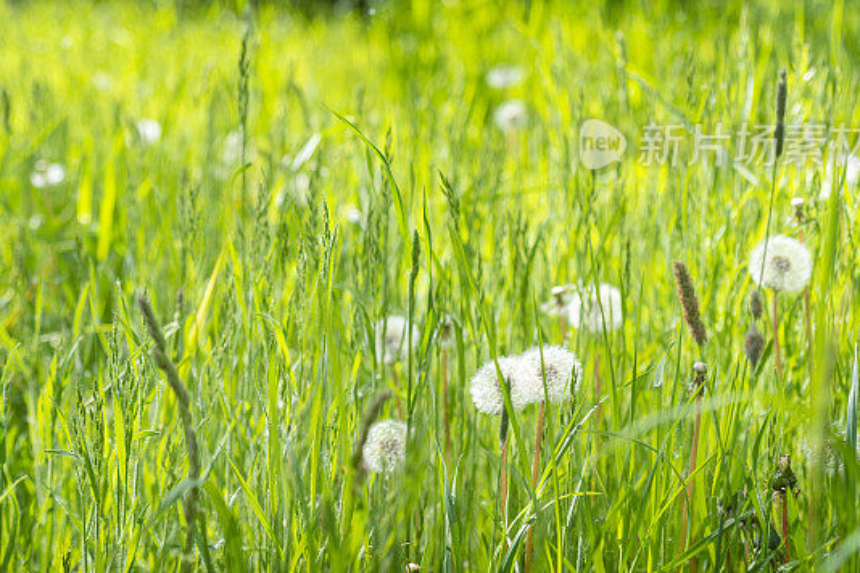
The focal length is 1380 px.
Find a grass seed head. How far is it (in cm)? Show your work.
Pixel: (690, 303)
Edge pixels: (677, 261), (701, 348)
Apparent size = sqrt((701 - 677)^2 + (348 - 261)^2) = 90 px
True size: about 5.2 cm
Distance from the camera = focal length * true size / apparent size = 1380 * 5.2 / 90 = 79.7 cm
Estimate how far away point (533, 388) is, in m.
0.871
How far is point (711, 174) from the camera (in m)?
1.177
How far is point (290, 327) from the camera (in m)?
0.884
